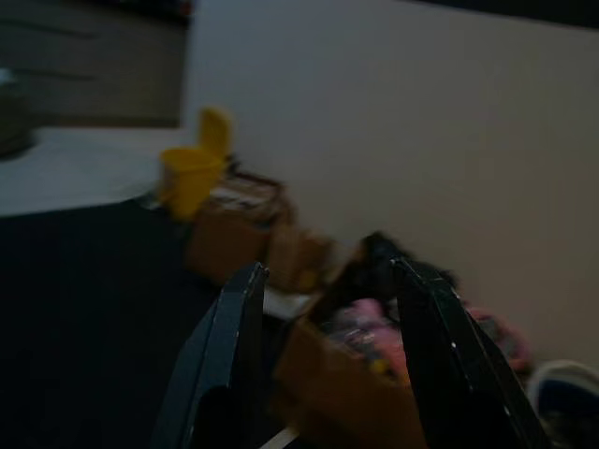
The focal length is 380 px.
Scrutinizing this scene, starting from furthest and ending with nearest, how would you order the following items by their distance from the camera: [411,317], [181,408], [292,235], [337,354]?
[292,235] > [337,354] > [411,317] > [181,408]

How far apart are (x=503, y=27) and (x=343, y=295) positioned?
2.434ft

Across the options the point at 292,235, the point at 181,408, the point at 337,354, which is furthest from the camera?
the point at 292,235

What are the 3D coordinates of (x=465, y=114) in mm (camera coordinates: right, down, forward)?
(401, -269, 962)

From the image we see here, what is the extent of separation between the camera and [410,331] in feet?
0.308

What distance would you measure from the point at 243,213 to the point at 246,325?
44.49 inches

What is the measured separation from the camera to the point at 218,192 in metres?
1.234

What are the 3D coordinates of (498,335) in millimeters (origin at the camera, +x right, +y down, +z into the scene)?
(441, 261, 876)

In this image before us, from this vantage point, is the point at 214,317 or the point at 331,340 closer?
the point at 214,317

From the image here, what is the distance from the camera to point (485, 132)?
37.06 inches

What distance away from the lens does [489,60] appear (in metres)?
0.910

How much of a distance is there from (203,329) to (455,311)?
53mm

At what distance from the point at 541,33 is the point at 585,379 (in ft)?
2.615

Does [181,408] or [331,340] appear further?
[331,340]

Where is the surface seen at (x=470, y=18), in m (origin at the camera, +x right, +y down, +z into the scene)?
(0.393, -0.488, 0.916)

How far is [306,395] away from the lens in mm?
820

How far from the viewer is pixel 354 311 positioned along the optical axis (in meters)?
0.864

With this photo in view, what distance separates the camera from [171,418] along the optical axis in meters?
0.062

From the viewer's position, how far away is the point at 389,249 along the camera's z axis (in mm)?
1032

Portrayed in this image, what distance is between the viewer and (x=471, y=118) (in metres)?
0.955

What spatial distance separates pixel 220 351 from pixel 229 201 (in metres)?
1.168
